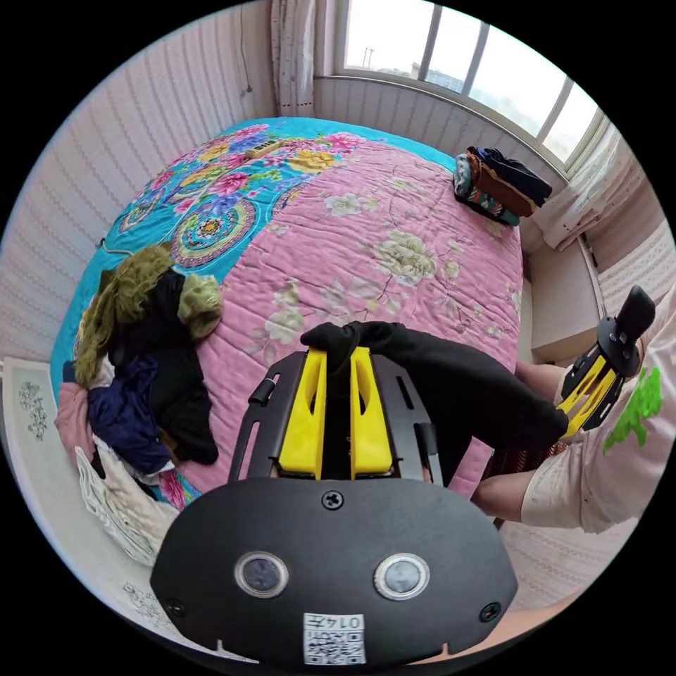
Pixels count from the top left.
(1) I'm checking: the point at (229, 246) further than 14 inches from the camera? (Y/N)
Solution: Y
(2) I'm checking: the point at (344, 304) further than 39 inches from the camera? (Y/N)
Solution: N
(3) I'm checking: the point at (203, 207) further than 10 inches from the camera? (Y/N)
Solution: Y
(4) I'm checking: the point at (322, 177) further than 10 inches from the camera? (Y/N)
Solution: Y
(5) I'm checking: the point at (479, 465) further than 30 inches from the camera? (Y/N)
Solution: N
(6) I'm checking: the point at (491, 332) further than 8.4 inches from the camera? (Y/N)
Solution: Y
